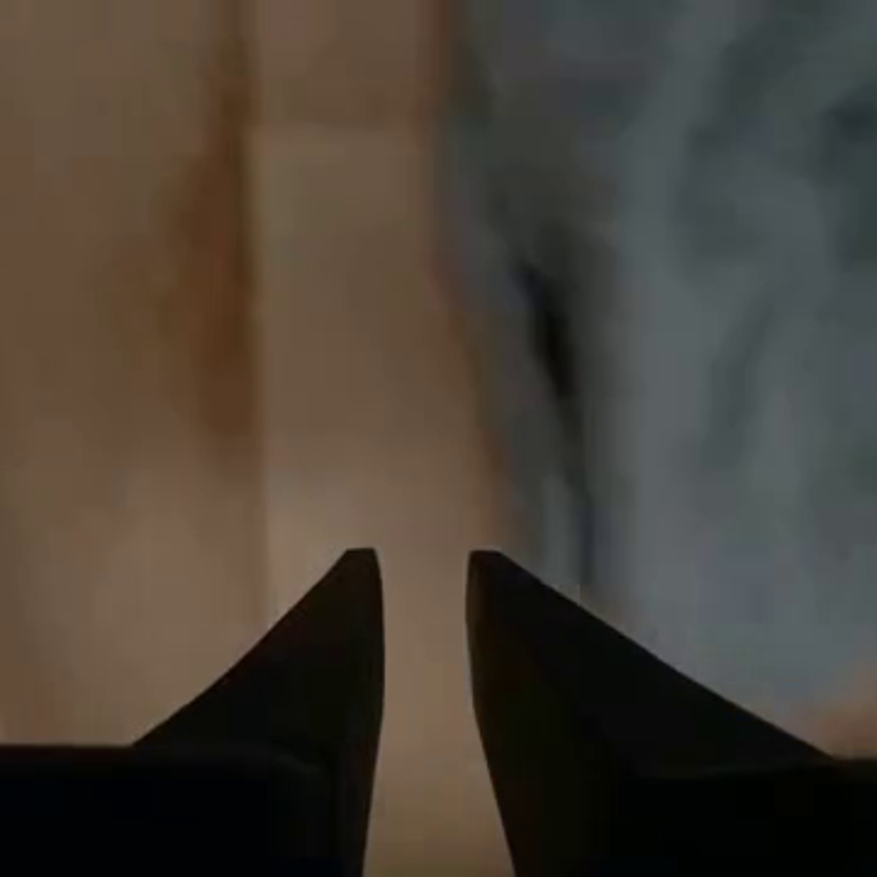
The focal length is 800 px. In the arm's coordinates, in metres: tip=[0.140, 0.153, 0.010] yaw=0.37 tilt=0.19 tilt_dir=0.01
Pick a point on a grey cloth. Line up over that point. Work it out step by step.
Grey cloth: pixel (788, 193)
Spot straight below the gripper: (397, 512)
Gap right in the image ≈ 0.058 m
Gap up in the image ≈ 0.047 m
Image right, in the arm's axes = (cos(yaw), sin(yaw)) = (cos(0.37), sin(0.37)) = (0.932, 0.362)
Image up, in the arm's axes = (-sin(yaw), cos(yaw)) = (-0.362, 0.932)
Move = gap right × image right + gap up × image up = 0.058 × (0.932, 0.362) + 0.047 × (-0.362, 0.932) = (0.037, 0.065) m
New position = tip + move = (0.140, 0.153) + (0.037, 0.065) = (0.177, 0.218) m
Length of the move = √(0.037² + 0.065²) = 0.075 m
Lined up already (within 0.02 m)? 0.075 ≥ 0.02, so no
